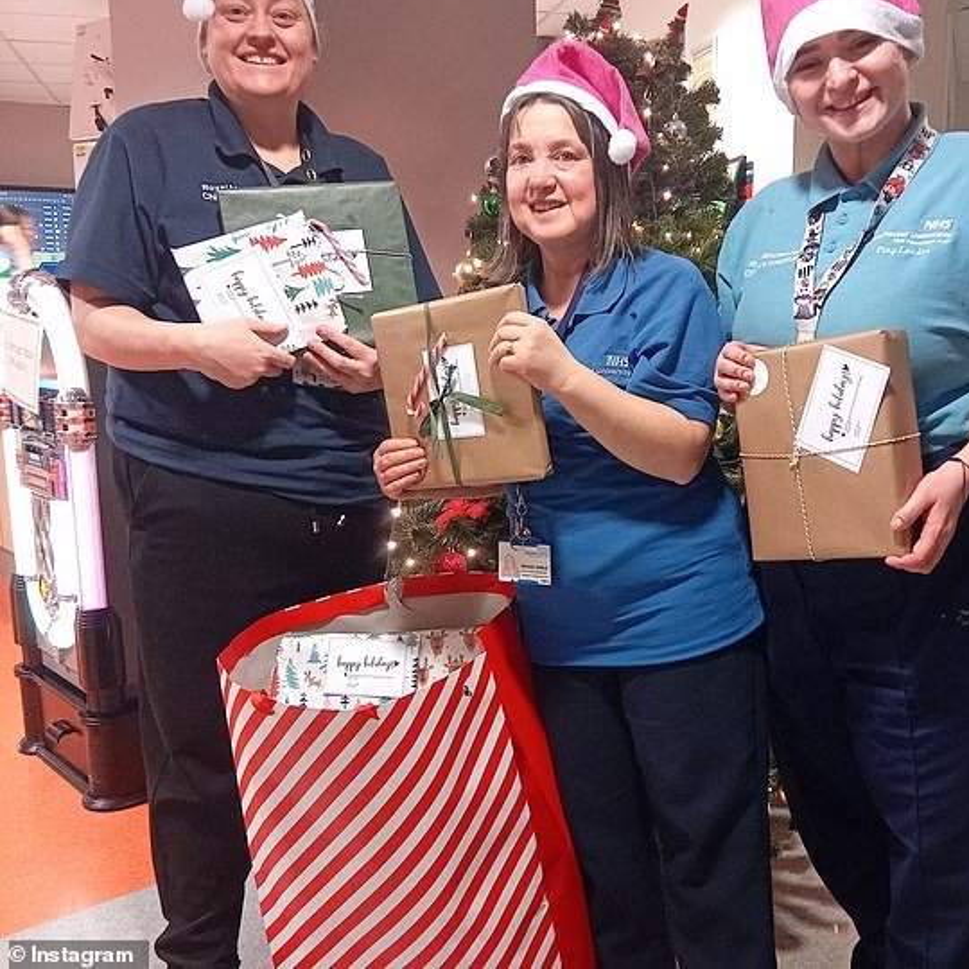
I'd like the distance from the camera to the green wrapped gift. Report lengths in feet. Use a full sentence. The range from the camera to the green wrapped gift is 8.6 feet.
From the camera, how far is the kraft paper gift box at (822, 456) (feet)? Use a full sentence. The estimated depth of the kraft paper gift box at (822, 456) from the camera is 7.5 feet.
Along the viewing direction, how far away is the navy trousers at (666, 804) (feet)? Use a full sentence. Relative to the camera, the navy trousers at (666, 804) sit at a depth of 8.2 feet.
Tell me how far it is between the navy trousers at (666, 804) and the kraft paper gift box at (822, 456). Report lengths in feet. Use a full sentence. As the crow flies, the navy trousers at (666, 804) to the kraft paper gift box at (822, 456) is 2.1 feet.
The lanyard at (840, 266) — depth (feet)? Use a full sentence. The distance between the lens and the lanyard at (840, 266) is 7.8 feet.
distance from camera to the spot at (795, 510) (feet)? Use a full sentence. The photo places the spot at (795, 510) at a depth of 7.7 feet.
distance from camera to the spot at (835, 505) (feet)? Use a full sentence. In camera coordinates, the spot at (835, 505) has a depth of 7.5 feet.
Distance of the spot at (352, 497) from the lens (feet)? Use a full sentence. From the lens, the spot at (352, 497) is about 9.0 feet away.
